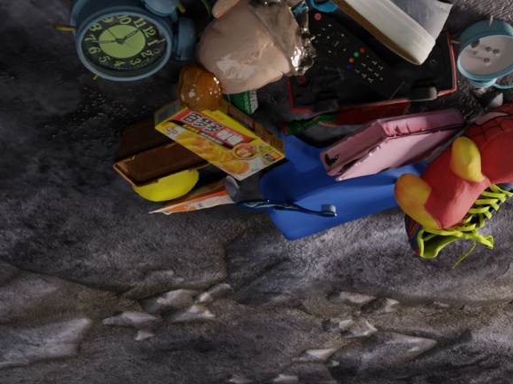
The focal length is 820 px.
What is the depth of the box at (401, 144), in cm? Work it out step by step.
Edge pixels: (322, 163), (465, 121)
Physical span ≈ 17.7 cm
Apparent span = √((465 - 322)² + (163 - 121)²) = 149 px
Depth = focal length · physical span / apparent span = 820 · 17.7 / 149 = 97.4 cm
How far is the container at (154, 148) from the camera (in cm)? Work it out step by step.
Edge pixels: (139, 121), (198, 168)
Physical span ≈ 9.7 cm
Apparent span = √((198 - 139)² + (168 - 121)²) = 75 px
Depth = focal length · physical span / apparent span = 820 · 9.7 / 75 = 106.1 cm
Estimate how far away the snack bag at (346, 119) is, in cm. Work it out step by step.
Edge pixels: (282, 127), (409, 108)
Physical span ≈ 15.5 cm
Apparent span = √((409 - 282)² + (127 - 108)²) = 128 px
Depth = focal length · physical span / apparent span = 820 · 15.5 / 128 = 99.3 cm
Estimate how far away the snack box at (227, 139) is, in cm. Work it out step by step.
Edge pixels: (170, 102), (271, 165)
Physical span ≈ 14.0 cm
Apparent span = √((271 - 170)² + (165 - 102)²) = 119 px
Depth = focal length · physical span / apparent span = 820 · 14.0 / 119 = 96.5 cm
